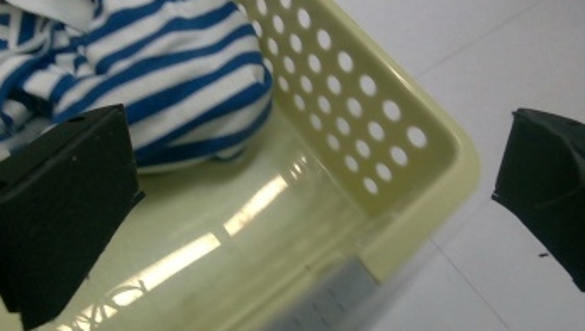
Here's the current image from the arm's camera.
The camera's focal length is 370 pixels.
- Compute the depth of the surface at [63, 326] in camera coordinates. Use centimeters. A rough figure will do.
- Around 16 cm
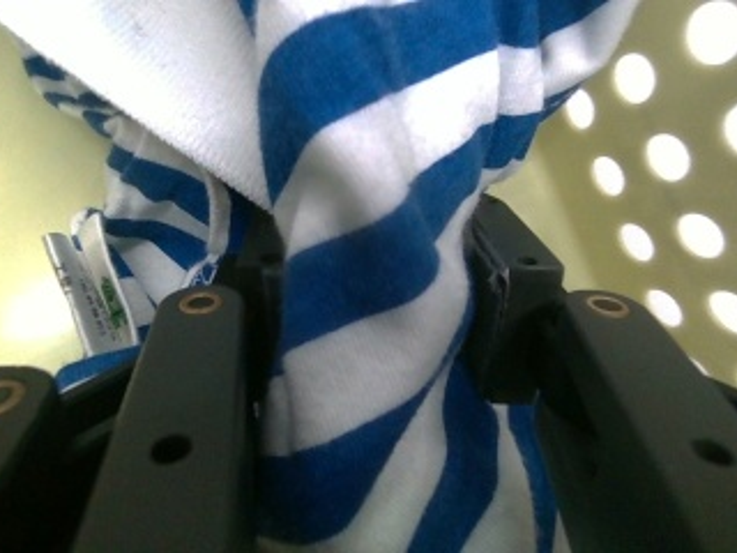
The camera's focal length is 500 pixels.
- Compute the depth of the small white label at [90, 296] in camera coordinates. Use centimeters. A rough figure will do.
- Around 10 cm
